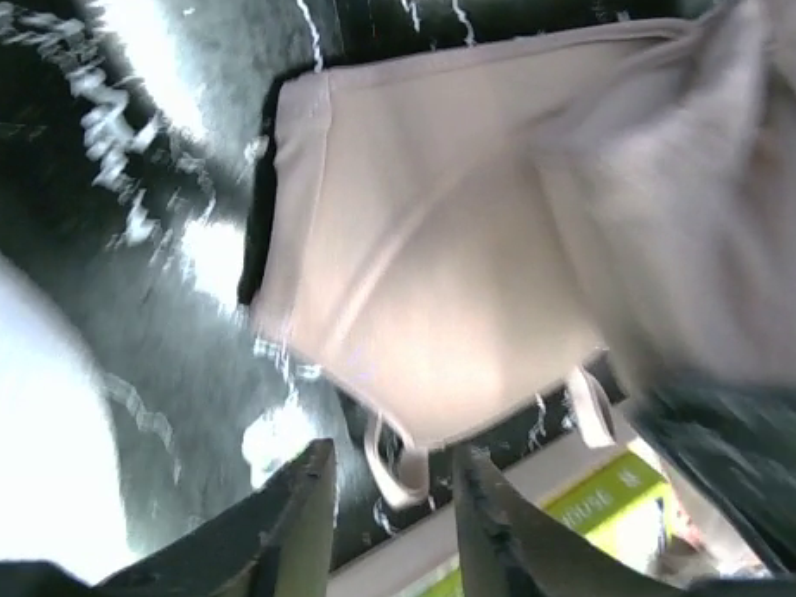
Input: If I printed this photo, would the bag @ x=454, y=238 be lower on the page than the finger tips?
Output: No.
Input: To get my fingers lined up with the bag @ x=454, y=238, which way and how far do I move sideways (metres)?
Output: Should be 0.017 m right.
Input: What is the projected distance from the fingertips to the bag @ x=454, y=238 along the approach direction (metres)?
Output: 0.088 m along the approach axis.
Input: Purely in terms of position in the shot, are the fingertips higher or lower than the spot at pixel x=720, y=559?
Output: In the shot, the fingertips appear higher than the spot at pixel x=720, y=559.
